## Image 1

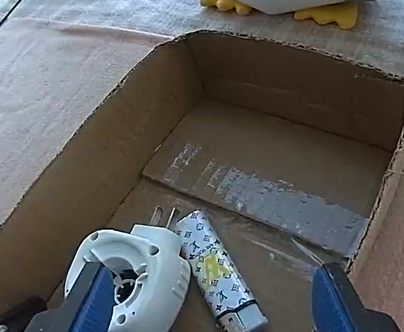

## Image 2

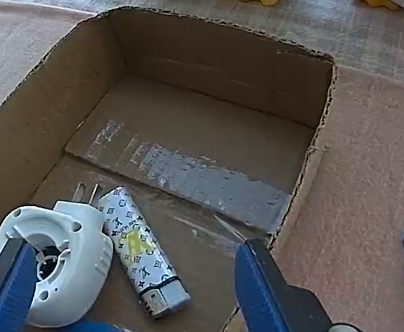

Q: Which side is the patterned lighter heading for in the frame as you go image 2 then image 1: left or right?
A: right
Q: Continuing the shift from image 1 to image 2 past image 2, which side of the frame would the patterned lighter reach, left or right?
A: left
